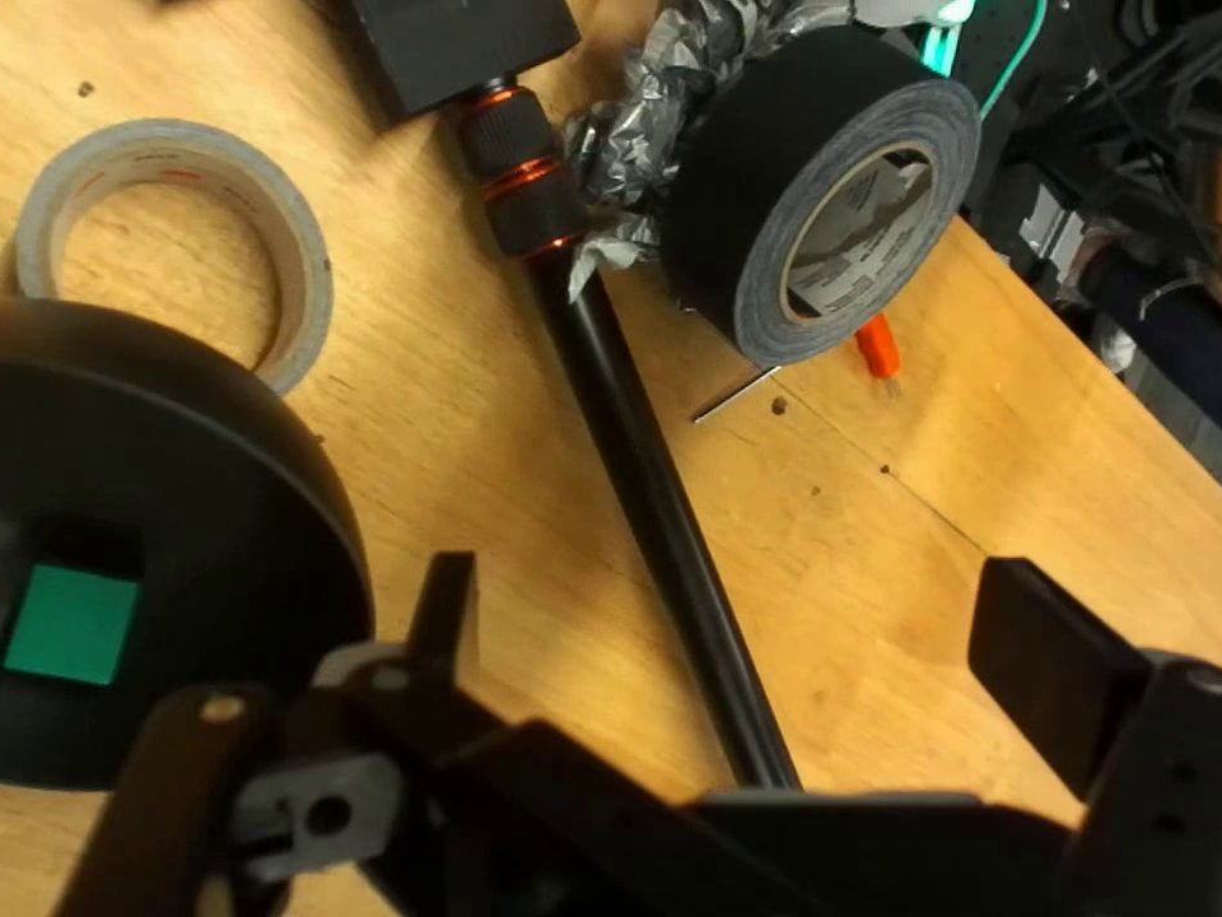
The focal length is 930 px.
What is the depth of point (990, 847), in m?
0.089
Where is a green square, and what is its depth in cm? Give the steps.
Pixel: (73, 623)
Edges: (57, 679), (82, 571)
Size in the image = sqrt((82 - 57)**2 + (679 - 571)**2) = 111 px
True size ~ 3.4 cm
Depth = focal length * true size / size in the image = 930 * 3.4 / 111 = 28.5 cm
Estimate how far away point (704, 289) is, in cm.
36.9
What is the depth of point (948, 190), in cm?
38.7
